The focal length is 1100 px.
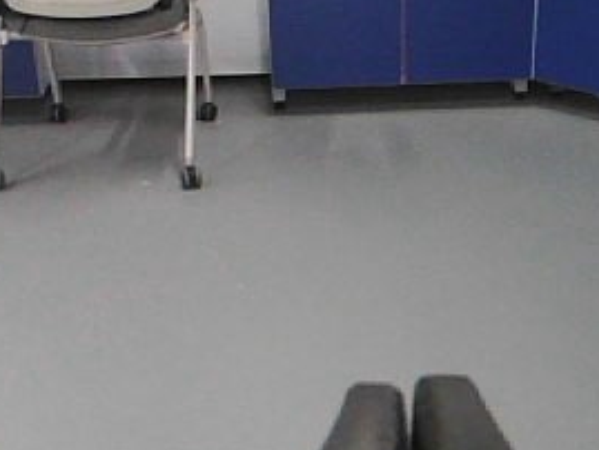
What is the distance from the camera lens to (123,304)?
2228 mm

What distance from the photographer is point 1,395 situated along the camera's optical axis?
77.18 inches

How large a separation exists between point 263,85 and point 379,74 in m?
0.469

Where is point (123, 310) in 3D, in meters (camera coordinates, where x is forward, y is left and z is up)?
(2.209, 0.341, -0.167)

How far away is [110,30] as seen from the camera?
2.683 m

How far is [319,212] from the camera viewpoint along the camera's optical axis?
8.497ft

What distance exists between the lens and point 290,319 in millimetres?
2137

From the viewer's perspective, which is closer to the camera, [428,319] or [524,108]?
[428,319]

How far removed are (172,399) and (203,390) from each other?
0.178 feet

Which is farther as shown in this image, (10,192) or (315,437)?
(10,192)

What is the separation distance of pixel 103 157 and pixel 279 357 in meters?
1.149

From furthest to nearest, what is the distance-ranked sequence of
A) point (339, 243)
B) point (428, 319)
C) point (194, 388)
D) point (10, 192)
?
point (10, 192) → point (339, 243) → point (428, 319) → point (194, 388)

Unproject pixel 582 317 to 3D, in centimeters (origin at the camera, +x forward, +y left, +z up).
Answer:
(209.1, -54.5, -17.9)

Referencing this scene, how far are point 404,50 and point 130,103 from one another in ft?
2.807

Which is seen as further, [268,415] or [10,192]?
[10,192]

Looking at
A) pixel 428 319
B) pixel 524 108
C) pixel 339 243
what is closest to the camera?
pixel 428 319

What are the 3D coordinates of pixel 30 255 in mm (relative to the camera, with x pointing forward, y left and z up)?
(2454, 577, -63)

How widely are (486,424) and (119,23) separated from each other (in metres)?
2.666

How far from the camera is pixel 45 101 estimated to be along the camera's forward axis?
3.395m

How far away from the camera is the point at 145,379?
1.972m

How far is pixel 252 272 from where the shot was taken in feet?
7.628

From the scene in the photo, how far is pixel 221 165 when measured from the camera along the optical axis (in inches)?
113.74

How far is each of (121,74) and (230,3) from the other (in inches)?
16.35
